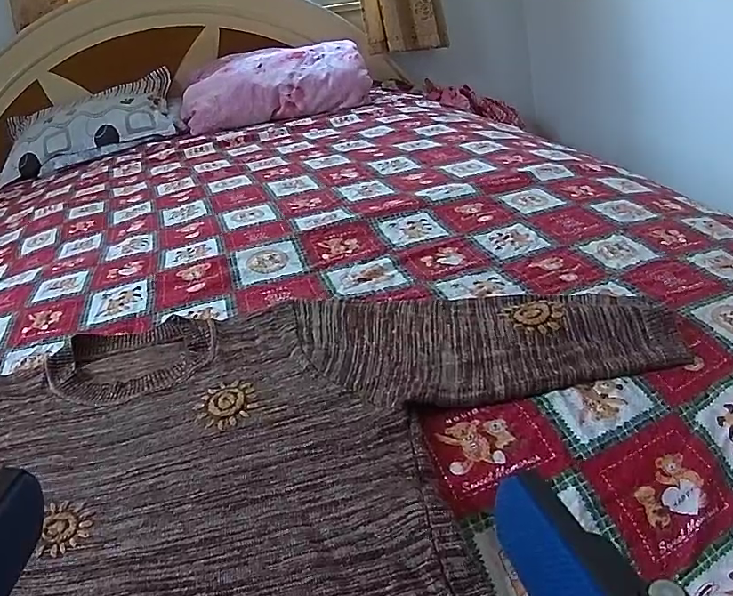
Operator: Give me the range from the camera to the point at (x=186, y=264). Report lengths in cm.
Robot: ~65.4 cm
Operator: Give me the range from the camera to the point at (x=12, y=112). Report lengths in cm.
Robot: ~154.4 cm
Operator: Give me the range from the camera to the point at (x=666, y=195). Report lengths in cm.
Robot: ~75.2 cm
Operator: Give me the range from the camera to the point at (x=687, y=342). Report lengths in cm.
Robot: ~39.5 cm
Operator: Give me the range from the camera to the point at (x=234, y=410). Report lengths in cm.
Robot: ~38.9 cm
